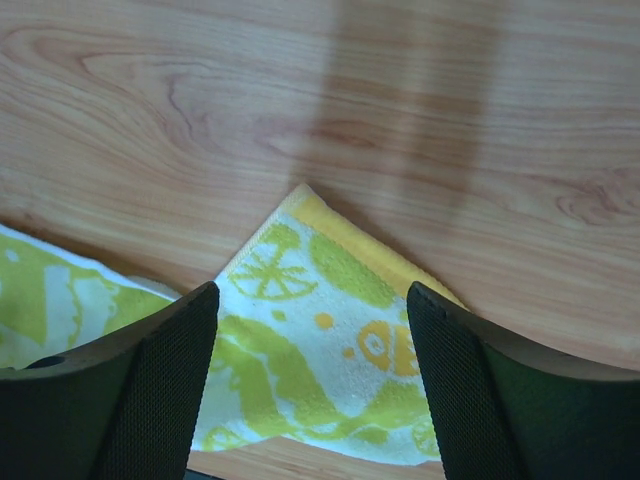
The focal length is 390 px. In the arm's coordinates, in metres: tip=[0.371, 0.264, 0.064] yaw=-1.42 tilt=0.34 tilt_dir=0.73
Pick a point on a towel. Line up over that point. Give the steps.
Towel: at (314, 367)
Spot straight below the gripper: (330, 233)
Gap right in the image: about -0.006 m
Gap up in the image: about -0.085 m
Image right, in the arm's axes = (cos(yaw), sin(yaw)) = (cos(-1.42), sin(-1.42)) = (0.150, -0.989)
Image up, in the arm's axes = (-sin(yaw), cos(yaw)) = (0.989, 0.150)
Move = gap right * image right + gap up * image up = -0.006 * (0.150, -0.989) + (-0.085) * (0.989, 0.150) = (-0.085, -0.007) m
New position = tip + move = (0.371, 0.264) + (-0.085, -0.007) = (0.286, 0.257) m
Length of the move = sqrt((-0.085)^2 + (-0.007)^2) = 0.085 m
Already lined up (within 0.02 m)? 0.085 >= 0.02, so no
